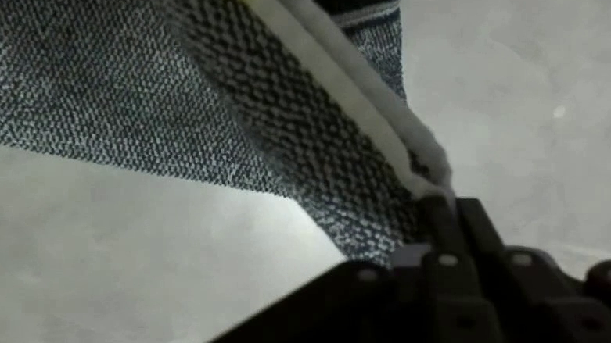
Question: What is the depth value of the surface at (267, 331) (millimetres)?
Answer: 103 mm

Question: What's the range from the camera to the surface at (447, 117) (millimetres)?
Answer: 342 mm

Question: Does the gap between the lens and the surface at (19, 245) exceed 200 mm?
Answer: Yes

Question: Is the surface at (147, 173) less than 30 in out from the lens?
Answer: Yes

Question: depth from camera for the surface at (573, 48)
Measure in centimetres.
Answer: 33.7 cm

